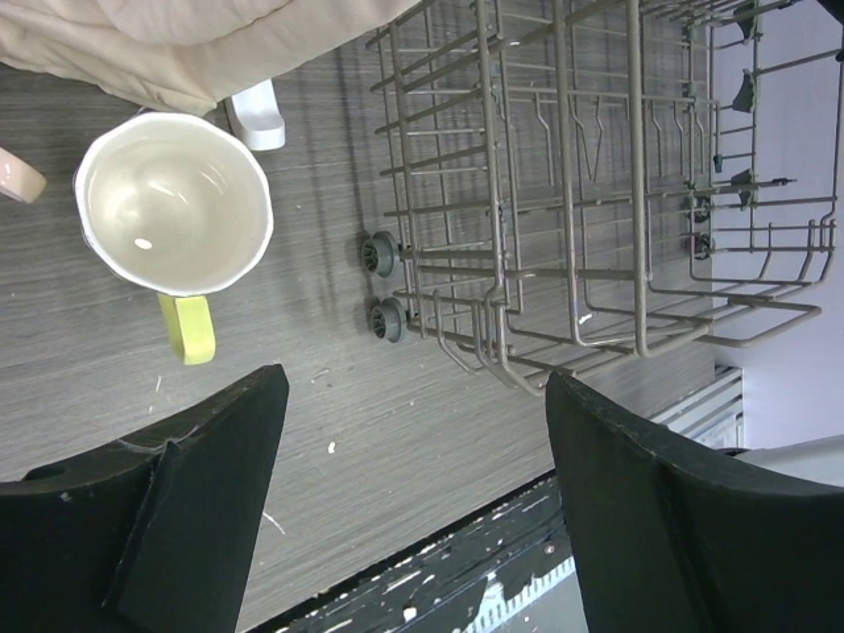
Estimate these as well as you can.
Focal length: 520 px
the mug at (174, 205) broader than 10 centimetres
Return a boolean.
False
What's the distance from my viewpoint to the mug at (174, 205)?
Approx. 31.7 centimetres.
